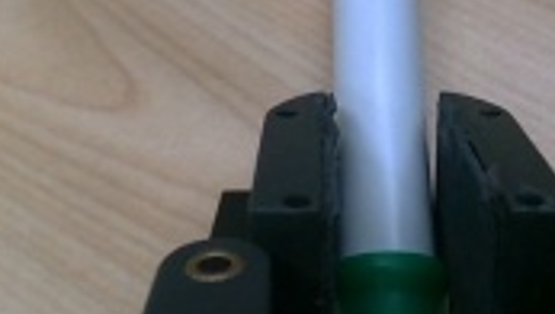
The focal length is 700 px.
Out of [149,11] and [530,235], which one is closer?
[530,235]

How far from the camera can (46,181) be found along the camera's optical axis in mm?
119

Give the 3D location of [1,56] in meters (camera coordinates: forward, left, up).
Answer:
(0.131, 0.051, 0.019)

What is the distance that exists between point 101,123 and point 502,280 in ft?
0.256

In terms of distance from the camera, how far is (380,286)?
3.22 inches

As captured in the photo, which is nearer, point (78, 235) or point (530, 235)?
point (530, 235)

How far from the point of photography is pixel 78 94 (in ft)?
0.415

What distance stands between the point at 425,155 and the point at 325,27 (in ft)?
0.148

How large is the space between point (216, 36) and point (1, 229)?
4.9 cm

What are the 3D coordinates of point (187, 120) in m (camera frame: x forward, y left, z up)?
(0.123, 0.015, 0.007)

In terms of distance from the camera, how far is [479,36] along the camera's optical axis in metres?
0.126

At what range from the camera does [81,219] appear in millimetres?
116

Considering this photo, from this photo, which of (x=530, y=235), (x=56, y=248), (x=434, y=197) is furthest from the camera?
(x=56, y=248)

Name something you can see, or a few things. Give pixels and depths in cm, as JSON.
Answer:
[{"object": "green marker", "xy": [376, 40], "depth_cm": 9.7}]

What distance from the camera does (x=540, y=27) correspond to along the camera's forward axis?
0.126 m

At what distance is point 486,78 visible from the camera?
0.122 meters

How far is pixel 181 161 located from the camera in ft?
0.392

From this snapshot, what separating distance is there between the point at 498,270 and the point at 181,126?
68mm
